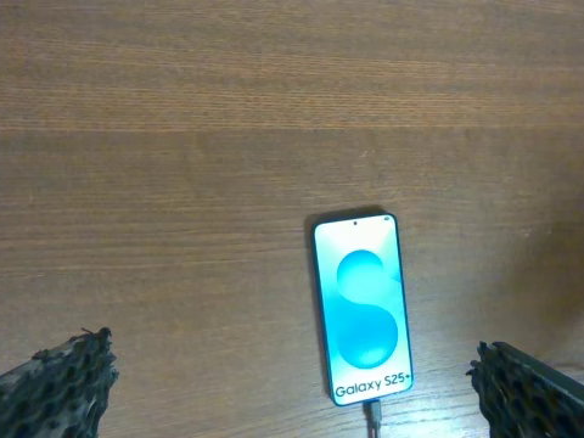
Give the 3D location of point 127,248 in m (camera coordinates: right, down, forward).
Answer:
(-0.124, 0.023, 0.301)

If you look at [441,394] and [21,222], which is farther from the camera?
[441,394]

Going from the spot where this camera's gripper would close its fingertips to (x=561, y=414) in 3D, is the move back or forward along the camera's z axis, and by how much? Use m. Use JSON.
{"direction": "back", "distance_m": 0.027}

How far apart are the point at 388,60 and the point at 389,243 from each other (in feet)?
0.533

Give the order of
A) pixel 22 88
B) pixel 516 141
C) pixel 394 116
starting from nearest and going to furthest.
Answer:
1. pixel 22 88
2. pixel 394 116
3. pixel 516 141

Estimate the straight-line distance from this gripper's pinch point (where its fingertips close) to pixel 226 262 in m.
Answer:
0.228

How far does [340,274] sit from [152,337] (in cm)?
15.5

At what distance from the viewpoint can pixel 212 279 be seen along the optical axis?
1.032ft

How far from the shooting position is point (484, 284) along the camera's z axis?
0.369 meters

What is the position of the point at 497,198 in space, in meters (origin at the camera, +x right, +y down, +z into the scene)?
(0.196, -0.019, 0.372)

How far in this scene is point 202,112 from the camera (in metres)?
0.313

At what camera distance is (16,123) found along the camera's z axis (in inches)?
11.21

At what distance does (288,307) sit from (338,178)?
0.381 ft

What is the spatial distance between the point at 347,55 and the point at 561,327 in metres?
0.341

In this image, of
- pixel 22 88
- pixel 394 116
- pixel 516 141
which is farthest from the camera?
pixel 516 141

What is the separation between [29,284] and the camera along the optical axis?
11.29 inches

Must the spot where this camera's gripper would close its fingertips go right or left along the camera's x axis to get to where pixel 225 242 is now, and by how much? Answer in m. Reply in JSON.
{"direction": "left", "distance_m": 0.054}

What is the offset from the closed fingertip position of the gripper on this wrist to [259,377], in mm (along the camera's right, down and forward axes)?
(-28, 96, 228)

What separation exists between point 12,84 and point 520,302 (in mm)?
467

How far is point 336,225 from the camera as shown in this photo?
0.325 metres

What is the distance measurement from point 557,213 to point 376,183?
7.85 inches

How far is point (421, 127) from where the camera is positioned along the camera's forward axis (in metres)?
0.354

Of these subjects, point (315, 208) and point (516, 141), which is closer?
point (315, 208)

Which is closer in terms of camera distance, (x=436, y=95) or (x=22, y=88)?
(x=22, y=88)

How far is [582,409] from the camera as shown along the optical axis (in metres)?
0.064

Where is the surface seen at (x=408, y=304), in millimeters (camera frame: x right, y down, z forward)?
(104, 77, 352)

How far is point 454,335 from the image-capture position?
1.187ft
